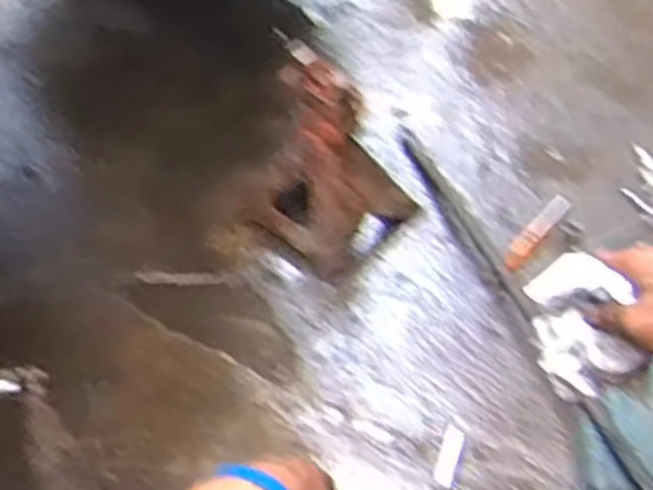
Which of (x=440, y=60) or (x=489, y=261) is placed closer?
(x=489, y=261)

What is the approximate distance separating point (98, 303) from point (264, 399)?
262 mm

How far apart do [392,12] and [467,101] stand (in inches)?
8.52

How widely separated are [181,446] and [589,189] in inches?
26.21

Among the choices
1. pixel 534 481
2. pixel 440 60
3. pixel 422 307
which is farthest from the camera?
pixel 440 60

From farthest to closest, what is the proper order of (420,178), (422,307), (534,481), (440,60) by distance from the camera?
(440,60)
(420,178)
(422,307)
(534,481)

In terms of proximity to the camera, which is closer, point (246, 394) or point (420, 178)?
point (246, 394)

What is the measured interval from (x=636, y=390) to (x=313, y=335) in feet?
1.579

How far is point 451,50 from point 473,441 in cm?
66.3

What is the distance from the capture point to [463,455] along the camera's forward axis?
38.56 inches

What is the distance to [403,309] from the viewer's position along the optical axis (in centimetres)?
111.1

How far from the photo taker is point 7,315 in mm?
1113

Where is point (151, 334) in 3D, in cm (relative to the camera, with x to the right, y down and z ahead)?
(-22.0, 11.2, 108.9)

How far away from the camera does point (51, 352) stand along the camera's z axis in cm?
107.3

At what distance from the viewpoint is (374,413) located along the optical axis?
1024 millimetres

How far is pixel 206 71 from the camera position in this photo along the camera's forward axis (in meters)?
1.409

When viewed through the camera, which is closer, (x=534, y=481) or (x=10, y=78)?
(x=534, y=481)

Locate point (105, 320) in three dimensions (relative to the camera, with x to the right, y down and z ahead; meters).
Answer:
(-0.281, 0.096, 1.099)

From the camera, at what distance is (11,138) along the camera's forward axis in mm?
1332

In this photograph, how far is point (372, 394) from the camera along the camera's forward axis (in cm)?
103.8

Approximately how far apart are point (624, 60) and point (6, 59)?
3.287 feet

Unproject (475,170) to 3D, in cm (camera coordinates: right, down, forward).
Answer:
(21.6, -10.7, 123.3)

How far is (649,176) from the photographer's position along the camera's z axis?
121.6cm
